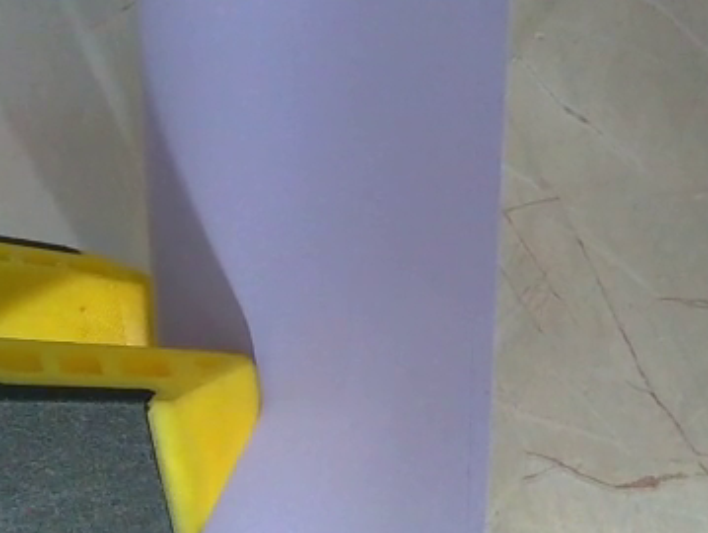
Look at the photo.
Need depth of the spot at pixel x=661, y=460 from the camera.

0.120 meters

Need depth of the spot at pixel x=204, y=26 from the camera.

0.193 meters

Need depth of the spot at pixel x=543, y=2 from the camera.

0.128 meters

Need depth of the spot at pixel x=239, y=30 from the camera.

0.183 meters

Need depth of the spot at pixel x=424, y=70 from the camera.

0.146 meters

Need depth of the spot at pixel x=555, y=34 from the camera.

0.126 meters

